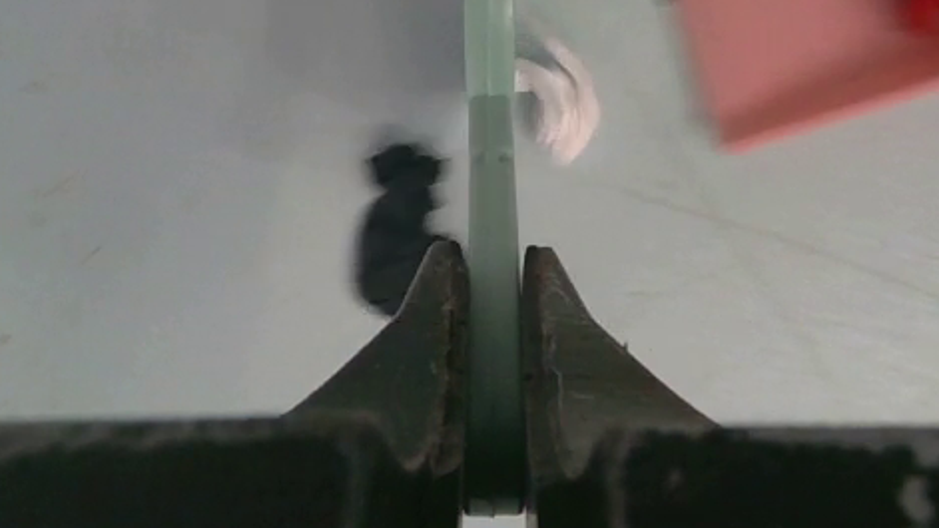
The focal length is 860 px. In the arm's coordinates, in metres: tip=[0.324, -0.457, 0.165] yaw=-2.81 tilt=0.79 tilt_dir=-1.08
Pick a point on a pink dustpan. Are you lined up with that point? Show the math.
Pink dustpan: pixel (808, 54)
Where the gripper would land if it went straight down: (580, 169)
Gap right in the picture ≈ 0.073 m
Gap up in the picture ≈ 0.038 m
Picture right, in the arm's axes = (cos(yaw), sin(yaw)) = (cos(-2.81), sin(-2.81)) = (-0.946, -0.326)
Picture up, in the arm's axes = (-sin(yaw), cos(yaw)) = (0.326, -0.946)
Move = gap right × picture right + gap up × picture up = 0.073 × (-0.946, -0.326) + 0.038 × (0.326, -0.946) = (-0.057, -0.060) m
Target = tip + move = (0.324, -0.457) + (-0.057, -0.060) = (0.267, -0.517) m
Length of the move = √((-0.057)² + (-0.060)²) = 0.083 m
Lined up (within 0.02 m)? 0.083 ≥ 0.02, so no
